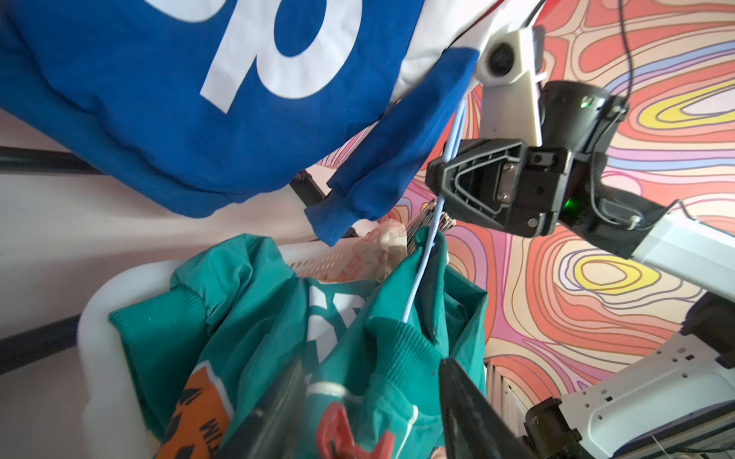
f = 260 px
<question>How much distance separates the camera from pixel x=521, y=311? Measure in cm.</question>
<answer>Approximately 68.3 cm.</answer>
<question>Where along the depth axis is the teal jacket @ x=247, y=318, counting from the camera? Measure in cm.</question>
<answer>Depth: 16.6 cm.</answer>
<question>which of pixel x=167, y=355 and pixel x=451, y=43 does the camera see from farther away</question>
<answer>Pixel x=451, y=43 is further away.</answer>
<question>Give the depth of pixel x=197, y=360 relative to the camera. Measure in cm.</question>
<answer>About 15.0 cm.</answer>
